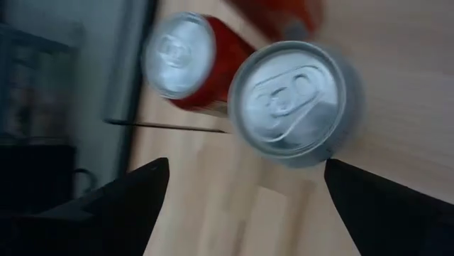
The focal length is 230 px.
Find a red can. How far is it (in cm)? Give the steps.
Location: (196, 52)
Edges: (175, 105), (212, 17)
Apparent span = √((212 - 175)² + (105 - 17)²) = 95 px
Actual span ≈ 5.2 cm
Depth = focal length × actual span / apparent span = 230 × 5.2 / 95 = 12.6 cm
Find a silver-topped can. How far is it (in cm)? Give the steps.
Location: (296, 98)
Edges: (236, 73), (352, 131)
Apparent span = √((352 - 236)² + (131 - 73)²) = 130 px
Actual span ≈ 5.5 cm
Depth = focal length × actual span / apparent span = 230 × 5.5 / 130 = 9.7 cm
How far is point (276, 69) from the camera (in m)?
0.10
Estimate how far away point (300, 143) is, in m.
0.09
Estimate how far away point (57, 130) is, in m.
2.34
